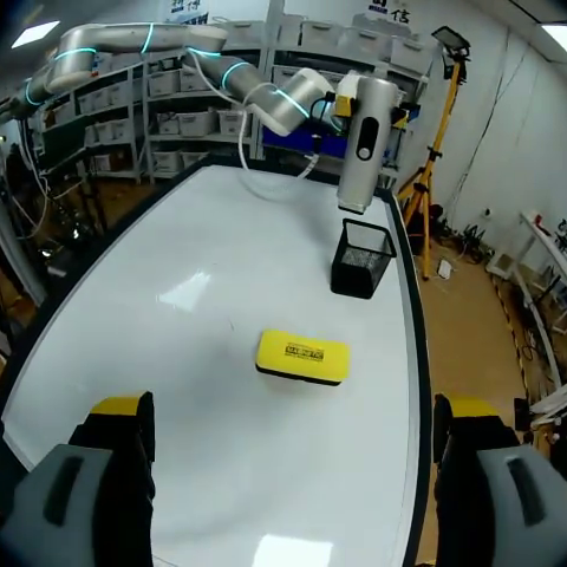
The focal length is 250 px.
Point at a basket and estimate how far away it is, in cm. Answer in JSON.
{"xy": [365, 251], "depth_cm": 32.3}
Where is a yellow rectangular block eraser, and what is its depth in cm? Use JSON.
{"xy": [286, 354], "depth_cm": 28.6}
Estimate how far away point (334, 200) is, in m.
0.627
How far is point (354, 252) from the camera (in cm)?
33.3
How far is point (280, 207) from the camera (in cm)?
56.1
